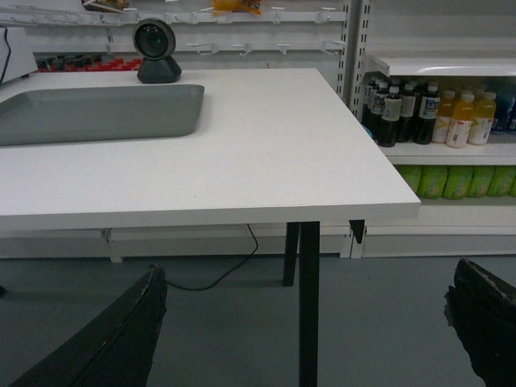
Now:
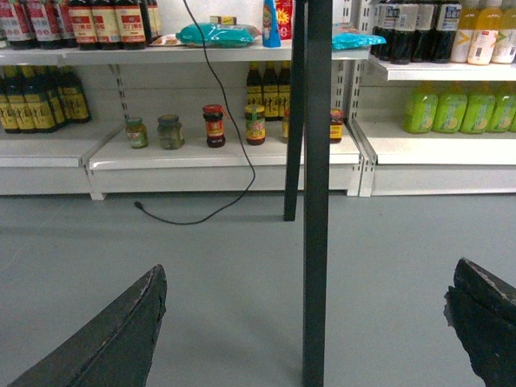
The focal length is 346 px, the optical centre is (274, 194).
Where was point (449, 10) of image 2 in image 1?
[429, 102]
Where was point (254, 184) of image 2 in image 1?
[258, 249]
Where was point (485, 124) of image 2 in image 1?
[464, 191]
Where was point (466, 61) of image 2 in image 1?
[445, 142]
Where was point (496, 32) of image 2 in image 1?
[470, 122]
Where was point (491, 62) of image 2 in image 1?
[467, 143]
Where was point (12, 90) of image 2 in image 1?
hidden
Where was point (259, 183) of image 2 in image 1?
[262, 248]
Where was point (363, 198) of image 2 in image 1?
[355, 260]
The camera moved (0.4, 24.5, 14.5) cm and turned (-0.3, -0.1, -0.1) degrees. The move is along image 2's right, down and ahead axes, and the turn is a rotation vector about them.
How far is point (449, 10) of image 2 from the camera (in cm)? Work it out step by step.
In image 1: (429, 102)
Lens distortion: small
Without the rotation = (429, 102) rotated by (0.3, 0.1, 0.1) degrees = (430, 100)
Disparity in y = 100 - 10 = 90 px
Pixels from centre = 100 - 194 = -94 px
Depth = (focal length × move down - pixels from centre × move ahead) / disparity = (346 × 24.5 - (-94) × 14.5) / 90 = (8477 - (-1363)) / 90 = 9840 / 90 = 109.3 cm
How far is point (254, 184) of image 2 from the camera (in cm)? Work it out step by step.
In image 1: (258, 249)
Lens distortion: small
Without the rotation = (258, 249) rotated by (0.3, 0.1, 0.1) degrees = (259, 247)
Disparity in y = 247 - 184 = 63 px
Pixels from centre = 247 - 194 = 53 px
Depth = (focal length × move down - pixels from centre × move ahead) / disparity = (346 × 24.5 - 53 × 14.5) / 63 = (8477 - 768.5) / 63 = 7708.5 / 63 = 122.4 cm
